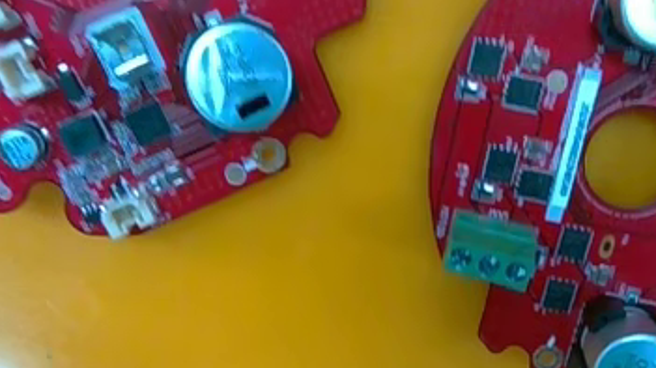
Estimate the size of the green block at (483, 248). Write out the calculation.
Real size ≈ 1.5 cm
Endpoints: (449, 239), (535, 262)
Apparent size = √((535 − 449)² + (262 − 239)²) = 89 px
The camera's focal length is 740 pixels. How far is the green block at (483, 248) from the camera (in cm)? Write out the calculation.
Depth = focal length × real size / apparent size = 740 × 1.5 / 89 = 12.5 cm
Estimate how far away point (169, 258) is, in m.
0.145
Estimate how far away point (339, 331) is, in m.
0.151
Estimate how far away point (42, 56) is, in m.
0.120
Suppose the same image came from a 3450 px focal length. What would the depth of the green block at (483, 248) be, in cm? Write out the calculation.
Depth = focal length × real size / apparent size = 3450 × 1.5 / 89 = 58.1 cm
